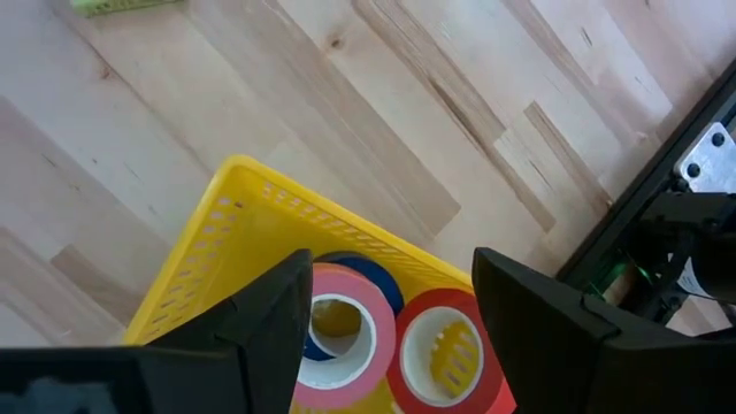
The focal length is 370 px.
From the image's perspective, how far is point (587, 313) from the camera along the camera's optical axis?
0.220 feet

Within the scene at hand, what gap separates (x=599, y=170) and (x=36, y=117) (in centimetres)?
33.9

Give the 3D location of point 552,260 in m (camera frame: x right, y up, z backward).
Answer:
(0.130, -0.037, -0.259)

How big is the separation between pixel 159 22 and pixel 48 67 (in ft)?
0.18

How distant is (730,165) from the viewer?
263 millimetres

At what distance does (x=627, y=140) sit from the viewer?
0.889 ft

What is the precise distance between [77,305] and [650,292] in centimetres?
35.2

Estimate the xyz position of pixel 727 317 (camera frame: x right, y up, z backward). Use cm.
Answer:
(29.8, -9.2, -30.6)

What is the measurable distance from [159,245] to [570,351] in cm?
19.5

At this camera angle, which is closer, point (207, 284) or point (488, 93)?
point (207, 284)

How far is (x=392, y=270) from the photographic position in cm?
20.5

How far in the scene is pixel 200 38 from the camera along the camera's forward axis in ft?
0.65

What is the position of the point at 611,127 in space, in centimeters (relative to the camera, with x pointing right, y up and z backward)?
(17.6, 5.7, -26.7)

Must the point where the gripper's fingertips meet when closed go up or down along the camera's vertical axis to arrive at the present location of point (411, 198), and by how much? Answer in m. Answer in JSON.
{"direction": "up", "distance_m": 0.024}

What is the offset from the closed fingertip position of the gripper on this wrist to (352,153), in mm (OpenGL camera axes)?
(-18, 50, -110)

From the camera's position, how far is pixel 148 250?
0.20 m

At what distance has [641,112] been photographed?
0.896 ft

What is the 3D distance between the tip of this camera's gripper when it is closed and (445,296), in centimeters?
7.9

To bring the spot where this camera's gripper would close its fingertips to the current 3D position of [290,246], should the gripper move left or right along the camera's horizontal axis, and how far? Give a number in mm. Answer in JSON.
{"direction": "left", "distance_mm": 52}

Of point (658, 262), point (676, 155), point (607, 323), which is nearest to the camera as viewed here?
point (607, 323)

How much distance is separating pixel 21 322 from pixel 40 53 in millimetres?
132

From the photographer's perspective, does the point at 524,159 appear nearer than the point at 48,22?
No

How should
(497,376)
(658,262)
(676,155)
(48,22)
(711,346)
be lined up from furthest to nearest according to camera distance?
(676,155), (658,262), (48,22), (497,376), (711,346)

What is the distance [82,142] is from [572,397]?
22.4 cm

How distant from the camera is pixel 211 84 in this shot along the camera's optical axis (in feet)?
0.65

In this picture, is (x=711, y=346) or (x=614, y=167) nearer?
(x=711, y=346)

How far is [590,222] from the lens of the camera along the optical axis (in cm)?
26.6
